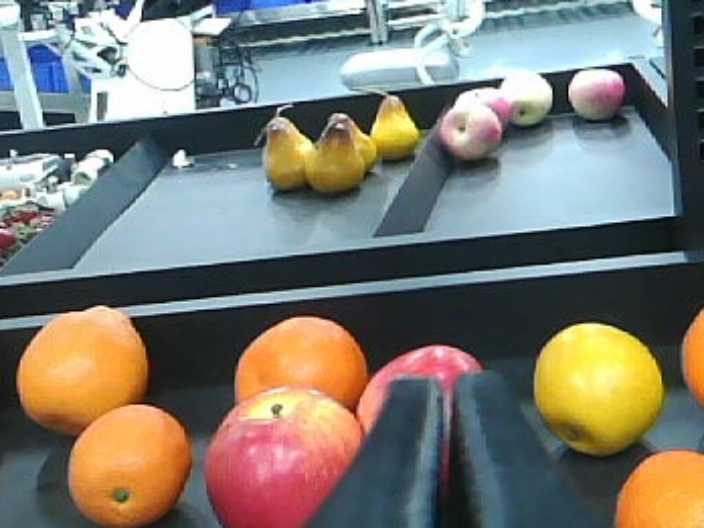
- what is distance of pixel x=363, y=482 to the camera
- approximately 92 millimetres
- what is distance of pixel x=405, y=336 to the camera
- approximately 801 millimetres
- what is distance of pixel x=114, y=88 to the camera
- approximately 3468 millimetres
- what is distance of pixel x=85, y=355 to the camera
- approximately 752 millimetres
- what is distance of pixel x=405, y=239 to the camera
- approximately 898 millimetres
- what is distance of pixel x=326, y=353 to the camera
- approximately 686 millimetres
